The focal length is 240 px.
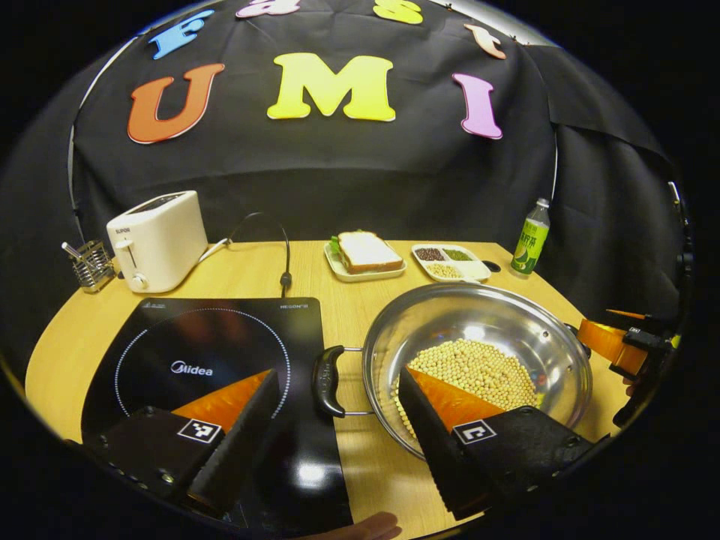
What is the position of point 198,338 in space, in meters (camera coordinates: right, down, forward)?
(-0.171, 0.083, 0.203)

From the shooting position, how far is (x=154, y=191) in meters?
0.44

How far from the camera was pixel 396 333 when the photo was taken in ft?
0.79

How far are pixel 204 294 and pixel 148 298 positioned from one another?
0.325ft

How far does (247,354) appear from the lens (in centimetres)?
20.0

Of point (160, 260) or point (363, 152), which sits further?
point (363, 152)

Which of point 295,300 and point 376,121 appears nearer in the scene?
point 295,300

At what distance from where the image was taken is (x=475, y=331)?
27.2cm

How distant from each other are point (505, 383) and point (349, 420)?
0.17 m

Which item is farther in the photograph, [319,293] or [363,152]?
[363,152]

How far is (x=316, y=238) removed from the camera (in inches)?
25.58

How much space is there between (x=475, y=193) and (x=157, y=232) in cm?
79.6

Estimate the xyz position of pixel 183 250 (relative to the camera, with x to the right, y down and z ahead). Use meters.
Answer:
(-0.334, -0.045, 0.364)

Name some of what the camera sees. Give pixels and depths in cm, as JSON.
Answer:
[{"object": "cooktop", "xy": [205, 361], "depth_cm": 17.8}]

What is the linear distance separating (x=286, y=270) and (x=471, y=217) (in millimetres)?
582

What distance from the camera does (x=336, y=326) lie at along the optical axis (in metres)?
0.29

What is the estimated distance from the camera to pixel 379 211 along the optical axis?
2.155 ft

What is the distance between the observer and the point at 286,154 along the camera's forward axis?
0.53 metres
